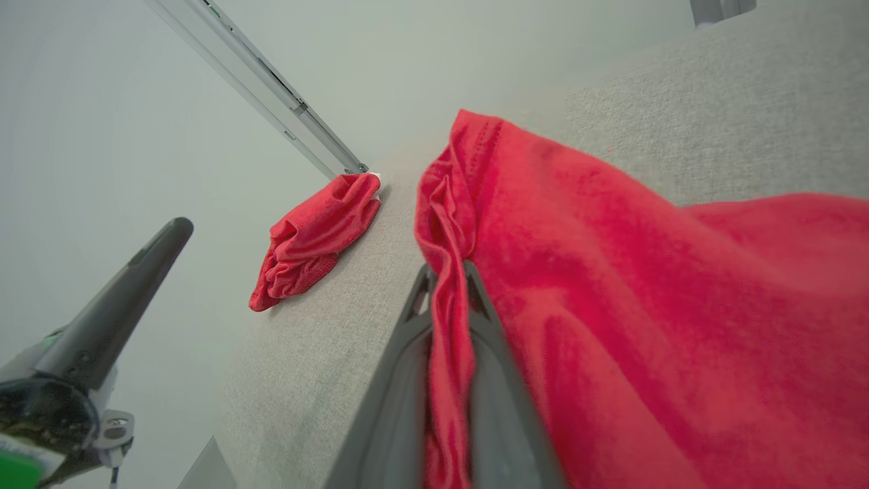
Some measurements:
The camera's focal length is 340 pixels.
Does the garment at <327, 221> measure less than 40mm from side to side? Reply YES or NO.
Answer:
NO
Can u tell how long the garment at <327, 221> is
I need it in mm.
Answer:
Best guess, 195mm.
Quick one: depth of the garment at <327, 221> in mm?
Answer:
Approximately 359mm.
